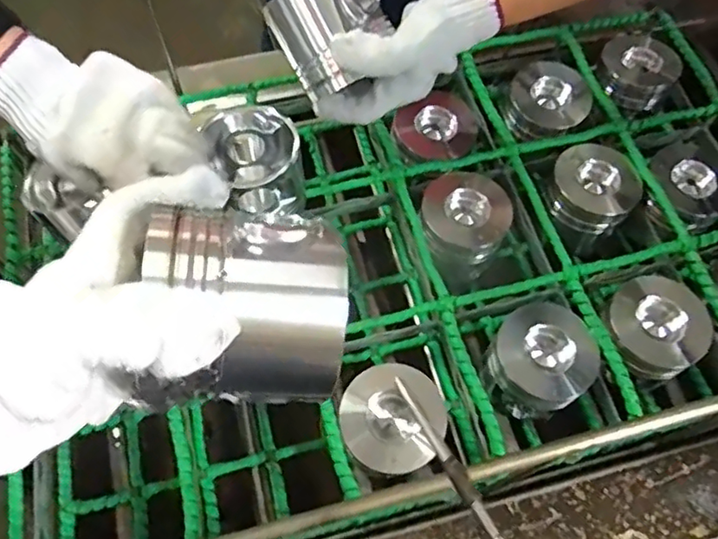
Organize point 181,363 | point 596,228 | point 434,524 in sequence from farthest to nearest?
point 596,228 > point 434,524 > point 181,363

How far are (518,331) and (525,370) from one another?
0.039m

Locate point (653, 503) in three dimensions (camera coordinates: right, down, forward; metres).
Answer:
(0.275, 0.219, 0.558)

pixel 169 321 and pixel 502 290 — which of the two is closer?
pixel 169 321

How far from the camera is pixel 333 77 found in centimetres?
49.7

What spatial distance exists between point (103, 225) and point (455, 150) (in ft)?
1.504

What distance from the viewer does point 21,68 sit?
42.4 cm

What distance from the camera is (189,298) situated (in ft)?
0.814

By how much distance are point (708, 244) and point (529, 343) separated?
0.744ft

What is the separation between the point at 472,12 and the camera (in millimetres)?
486

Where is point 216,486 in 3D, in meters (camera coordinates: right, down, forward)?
(-0.138, 0.210, 0.578)

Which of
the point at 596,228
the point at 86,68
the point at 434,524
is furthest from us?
the point at 596,228

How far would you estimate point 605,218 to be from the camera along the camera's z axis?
64.1 cm

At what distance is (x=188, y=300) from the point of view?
0.247m

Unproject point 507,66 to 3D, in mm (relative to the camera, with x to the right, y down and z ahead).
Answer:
(196, -267, 787)

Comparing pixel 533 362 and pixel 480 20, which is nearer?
pixel 480 20

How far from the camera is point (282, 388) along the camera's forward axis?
0.285 metres

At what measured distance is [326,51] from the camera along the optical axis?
48.8 cm

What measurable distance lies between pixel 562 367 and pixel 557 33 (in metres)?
0.411

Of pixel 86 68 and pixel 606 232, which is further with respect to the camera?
pixel 606 232

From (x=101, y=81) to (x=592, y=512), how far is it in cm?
55.8

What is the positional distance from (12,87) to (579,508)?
58.4cm

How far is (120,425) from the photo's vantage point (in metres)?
0.611
